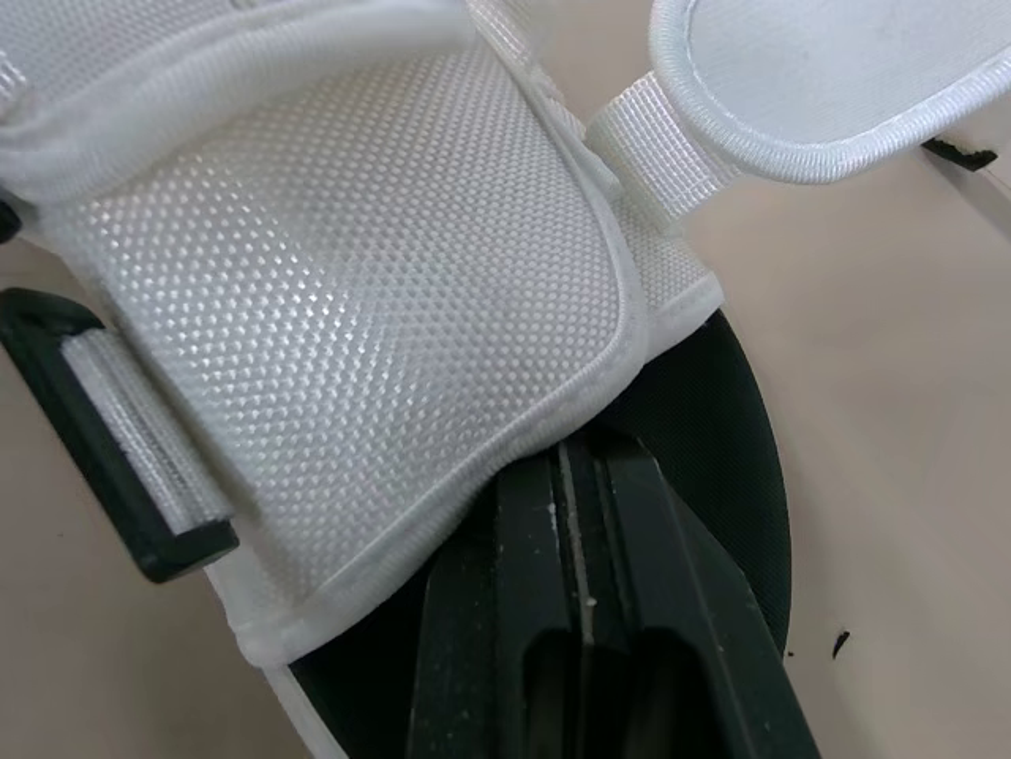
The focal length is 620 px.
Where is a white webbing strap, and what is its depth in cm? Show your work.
Location: (163, 457)
Endpoints: (86, 333), (204, 522)
Size in the image = √((204 - 86)² + (522 - 333)²) = 223 px
Actual size ≈ 2.3 cm
Depth = focal length · actual size / size in the image = 620 · 2.3 / 223 = 6.4 cm
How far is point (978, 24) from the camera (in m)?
0.09
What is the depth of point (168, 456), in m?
0.06
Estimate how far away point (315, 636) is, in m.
0.07
